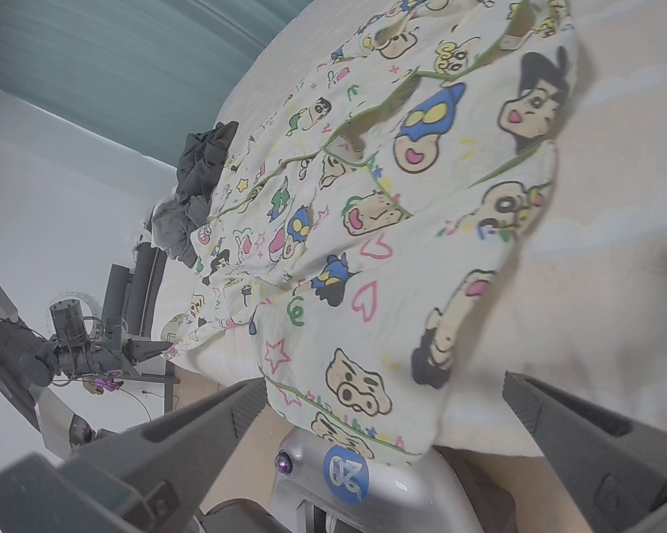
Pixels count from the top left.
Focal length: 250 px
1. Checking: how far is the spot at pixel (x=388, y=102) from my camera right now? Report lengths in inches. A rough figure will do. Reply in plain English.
The estimated depth of the spot at pixel (x=388, y=102) from the camera is 7 inches.
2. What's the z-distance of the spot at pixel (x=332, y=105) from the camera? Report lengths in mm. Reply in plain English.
The spot at pixel (x=332, y=105) has a depth from the camera of 244 millimetres.
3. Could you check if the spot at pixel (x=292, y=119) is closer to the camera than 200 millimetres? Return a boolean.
False
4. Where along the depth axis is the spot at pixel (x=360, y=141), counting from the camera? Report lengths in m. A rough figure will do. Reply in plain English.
The spot at pixel (x=360, y=141) appears at a camera distance of 0.19 metres.
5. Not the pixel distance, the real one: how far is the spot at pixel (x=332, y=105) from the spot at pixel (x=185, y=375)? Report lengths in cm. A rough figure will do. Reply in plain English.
The direct distance between the spot at pixel (x=332, y=105) and the spot at pixel (x=185, y=375) works out to 243 centimetres.
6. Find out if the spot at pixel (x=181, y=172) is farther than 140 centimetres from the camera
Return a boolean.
False
